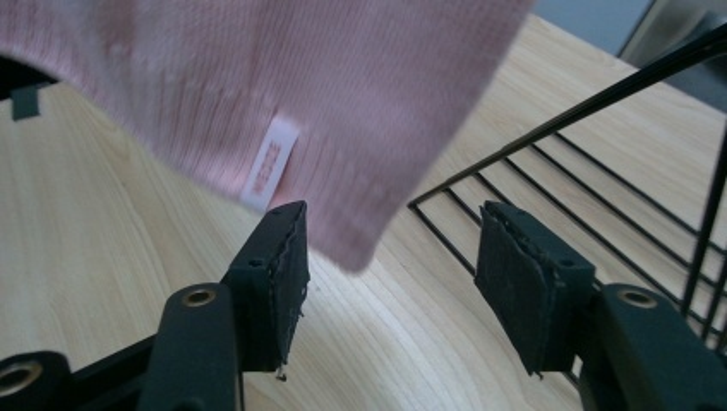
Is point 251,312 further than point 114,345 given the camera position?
No

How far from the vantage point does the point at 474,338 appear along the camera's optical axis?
226mm

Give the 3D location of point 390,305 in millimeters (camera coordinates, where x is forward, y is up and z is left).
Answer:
(237, -64, -17)

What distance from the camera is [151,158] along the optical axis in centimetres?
30.8

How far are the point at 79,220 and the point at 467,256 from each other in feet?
0.925

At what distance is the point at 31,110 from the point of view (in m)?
0.341

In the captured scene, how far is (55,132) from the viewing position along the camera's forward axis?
12.80 inches

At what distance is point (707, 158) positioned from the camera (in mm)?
319

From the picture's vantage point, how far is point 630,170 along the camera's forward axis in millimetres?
308

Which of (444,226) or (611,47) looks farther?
(611,47)

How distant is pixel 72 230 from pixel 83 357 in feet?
0.322

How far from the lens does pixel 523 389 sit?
210mm

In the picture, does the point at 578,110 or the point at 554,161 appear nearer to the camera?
the point at 578,110

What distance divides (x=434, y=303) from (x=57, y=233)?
0.884 ft

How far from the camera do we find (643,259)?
0.262 meters

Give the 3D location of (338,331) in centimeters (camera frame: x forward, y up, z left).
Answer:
(22.7, -7.7, 1.5)

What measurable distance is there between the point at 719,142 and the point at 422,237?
293 millimetres

